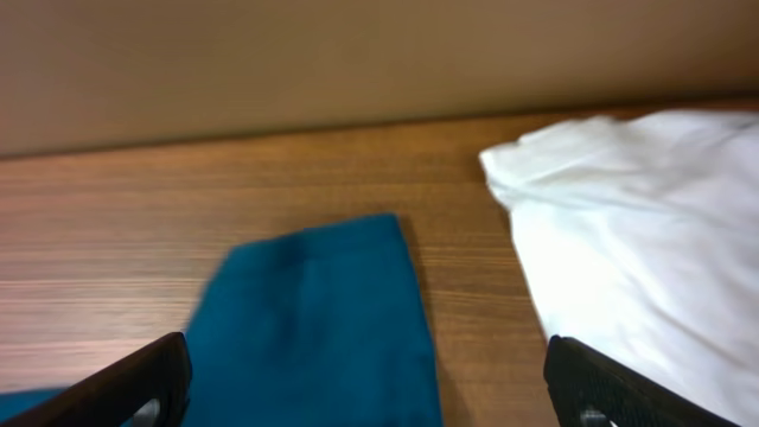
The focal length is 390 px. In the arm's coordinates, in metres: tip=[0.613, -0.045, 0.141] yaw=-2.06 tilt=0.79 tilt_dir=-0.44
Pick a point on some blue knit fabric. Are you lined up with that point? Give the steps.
Blue knit fabric: pixel (310, 342)
Spot straight below the gripper: (389, 356)
Gap right in the picture ≈ -0.048 m
Gap up in the picture ≈ 0.007 m
Picture right, in the arm's axes = (cos(yaw), sin(yaw)) = (cos(-2.06), sin(-2.06)) = (-0.470, -0.883)
Picture up, in the arm's axes = (-sin(yaw), cos(yaw)) = (0.883, -0.470)
Move = gap right × picture right + gap up × picture up = -0.048 × (-0.470, -0.883) + 0.007 × (0.883, -0.470) = (0.029, 0.039) m
Goal = tip + move = (0.613, -0.045) + (0.029, 0.039) = (0.642, -0.006) m
Length of the move = √(0.029² + 0.039²) = 0.049 m
Lined up (within 0.02 m)? 0.049 ≥ 0.02, so no
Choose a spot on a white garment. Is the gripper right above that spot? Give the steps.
White garment: pixel (629, 195)
Spot straight below the gripper: (389, 356)
Gap right in the picture ≈ 0.143 m
Gap up in the picture ≈ 0.089 m
Picture right, in the arm's axes = (cos(yaw), sin(yaw)) = (cos(-2.06), sin(-2.06)) = (-0.470, -0.883)
Picture up, in the arm's axes = (-sin(yaw), cos(yaw)) = (0.883, -0.470)
Move = gap right × picture right + gap up × picture up = 0.143 × (-0.470, -0.883) + 0.089 × (0.883, -0.470) = (0.011, -0.168) m
Goal = tip + move = (0.613, -0.045) + (0.011, -0.168) = (0.624, -0.213) m
Length of the move = √(0.011² + (-0.168)²) = 0.168 m
Lined up (within 0.02 m)? 0.168 ≥ 0.02, so no
